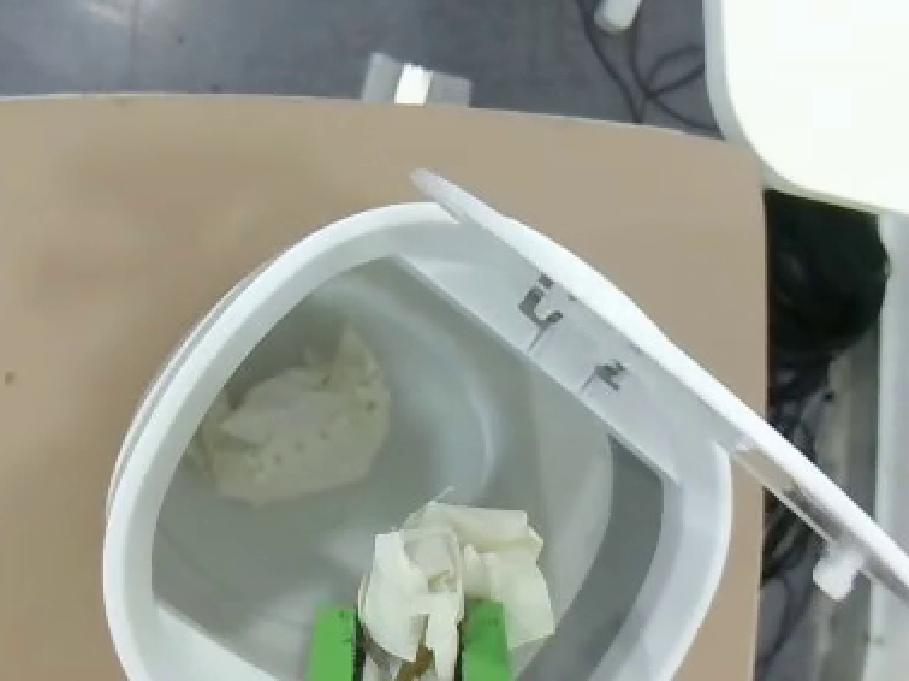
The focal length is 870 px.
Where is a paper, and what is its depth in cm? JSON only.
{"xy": [309, 427], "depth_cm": 27.1}
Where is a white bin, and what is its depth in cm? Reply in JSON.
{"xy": [527, 335], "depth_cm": 18.9}
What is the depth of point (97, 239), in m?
0.28
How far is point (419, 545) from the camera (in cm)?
13.9
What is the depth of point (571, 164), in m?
0.33
